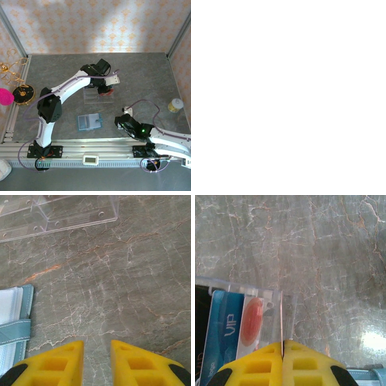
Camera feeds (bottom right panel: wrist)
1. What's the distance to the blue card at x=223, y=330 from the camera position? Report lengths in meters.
Its depth is about 0.143m.
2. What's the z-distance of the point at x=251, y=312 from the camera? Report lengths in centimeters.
It's roughly 16.2cm from the lens.
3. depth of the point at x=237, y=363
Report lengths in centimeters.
About 6.5cm.
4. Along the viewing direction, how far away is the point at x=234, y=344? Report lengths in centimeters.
I'd say 15.6cm.
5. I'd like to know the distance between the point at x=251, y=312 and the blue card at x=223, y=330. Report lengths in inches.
Best guess: 1.3in.
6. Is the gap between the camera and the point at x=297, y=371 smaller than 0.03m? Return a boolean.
False
